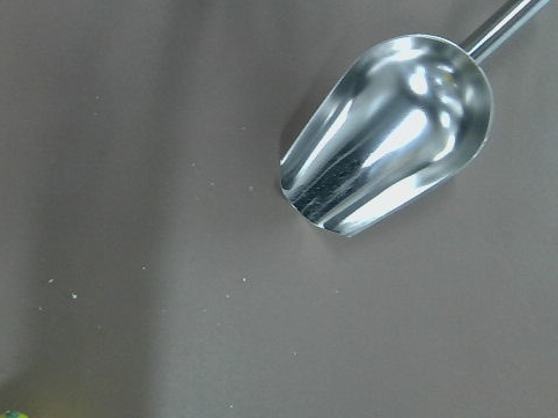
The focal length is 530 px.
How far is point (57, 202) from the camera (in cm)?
37.2
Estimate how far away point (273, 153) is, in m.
0.375
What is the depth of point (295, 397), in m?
0.366
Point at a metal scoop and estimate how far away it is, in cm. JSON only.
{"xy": [391, 137], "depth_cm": 34.7}
